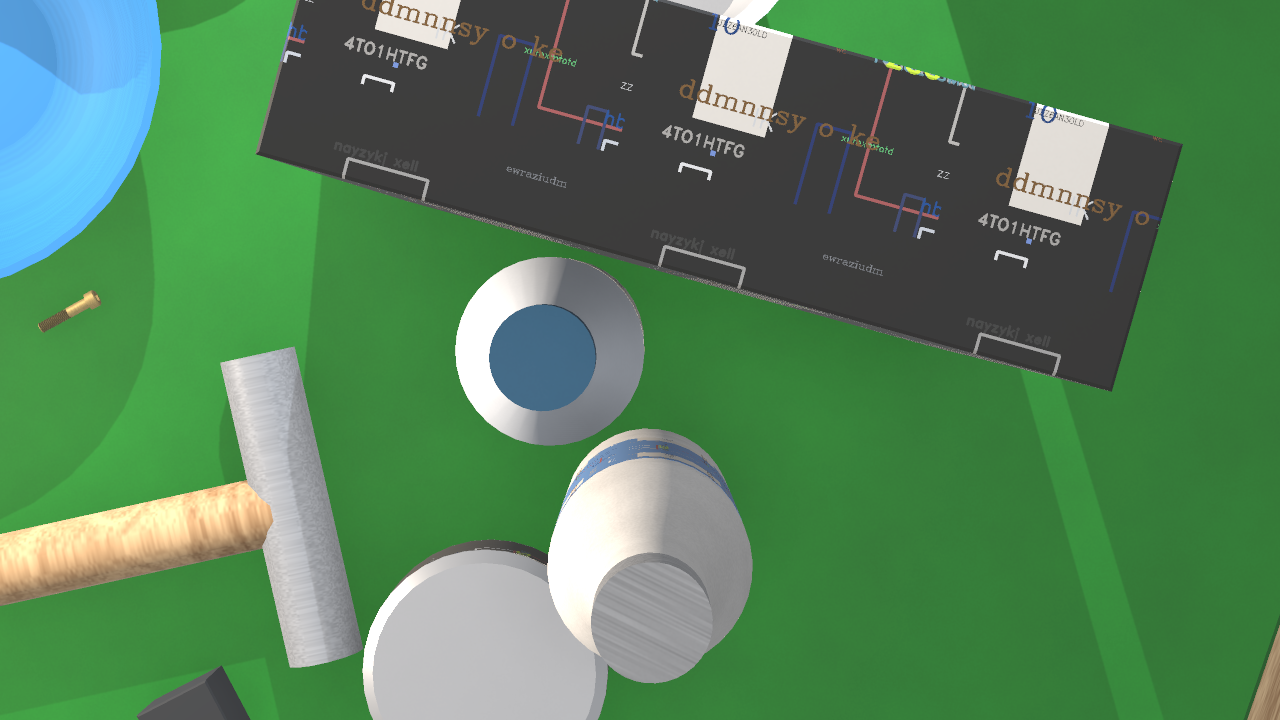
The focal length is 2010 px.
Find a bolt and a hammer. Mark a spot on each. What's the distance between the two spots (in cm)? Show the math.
Bolt: pixel (71, 311), depth ≈ 71.6 cm
Hammer: pixel (220, 522), depth ≈ 69.9 cm
Difference in the image plane ≈ 9.3 cm
Depth difference = 71.6 - 69.9 = 1.7 cm
Total distance = sqrt(difference in the image plane^2 + depth difference^2) = sqrt(9.3^2 + 1.7^2) = 9.5 cm
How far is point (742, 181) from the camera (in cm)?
43.8
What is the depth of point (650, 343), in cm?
72.1
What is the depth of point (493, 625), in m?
0.690
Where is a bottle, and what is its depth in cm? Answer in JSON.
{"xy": [649, 555], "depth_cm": 50.4}
